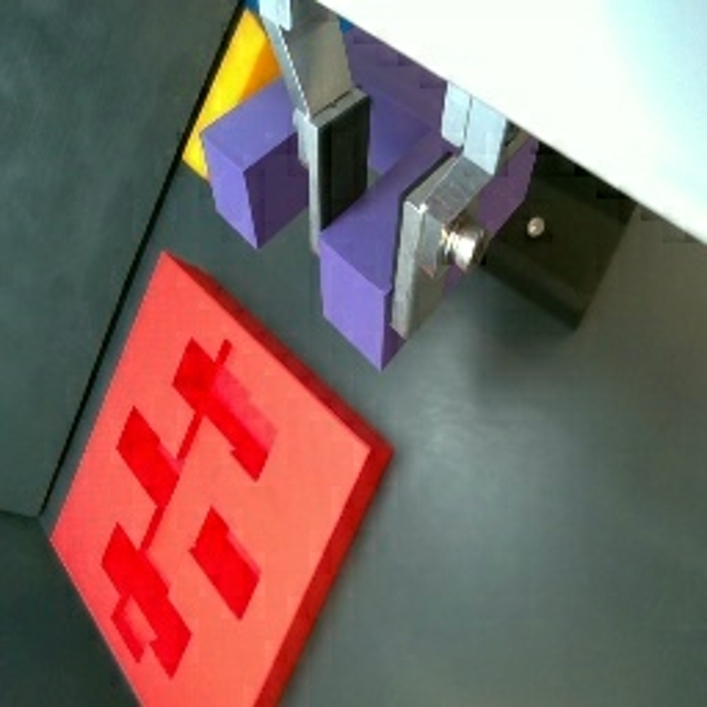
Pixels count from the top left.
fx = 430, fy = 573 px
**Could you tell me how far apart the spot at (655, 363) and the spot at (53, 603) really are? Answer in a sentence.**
That's roughly 55 cm.

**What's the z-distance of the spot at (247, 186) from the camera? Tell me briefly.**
Estimated at 18 cm.

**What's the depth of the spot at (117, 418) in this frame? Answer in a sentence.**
The spot at (117, 418) sits about 38 cm away.

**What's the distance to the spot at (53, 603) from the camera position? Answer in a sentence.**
I'd estimate 43 cm.

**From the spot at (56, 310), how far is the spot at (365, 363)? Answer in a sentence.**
My estimate is 33 cm.

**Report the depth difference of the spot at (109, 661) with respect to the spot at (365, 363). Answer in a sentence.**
It's 7 cm farther away.

